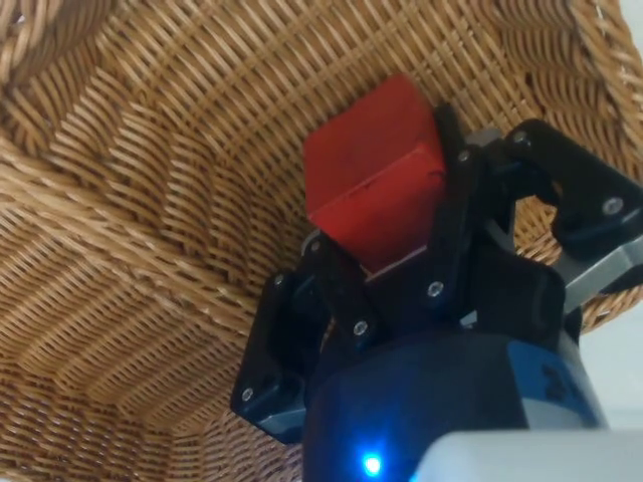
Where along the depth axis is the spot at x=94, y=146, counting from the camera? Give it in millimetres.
Close to 232 mm.
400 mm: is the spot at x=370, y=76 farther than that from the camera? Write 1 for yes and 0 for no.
0
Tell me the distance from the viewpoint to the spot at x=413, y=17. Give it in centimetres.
It's about 24.6 cm away.
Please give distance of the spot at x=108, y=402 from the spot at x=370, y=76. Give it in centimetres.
That's roughly 28.6 cm.
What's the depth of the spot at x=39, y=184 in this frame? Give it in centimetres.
Maybe 21.7 cm.
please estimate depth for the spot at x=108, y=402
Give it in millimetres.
Approximately 415 mm.
